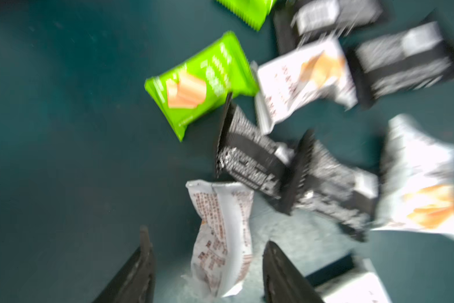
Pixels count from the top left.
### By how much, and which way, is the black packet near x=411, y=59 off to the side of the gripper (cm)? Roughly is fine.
15 right

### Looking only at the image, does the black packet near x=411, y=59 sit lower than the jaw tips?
no

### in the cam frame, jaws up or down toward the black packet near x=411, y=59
up

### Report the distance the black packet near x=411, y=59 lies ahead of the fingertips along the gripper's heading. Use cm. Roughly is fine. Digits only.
10

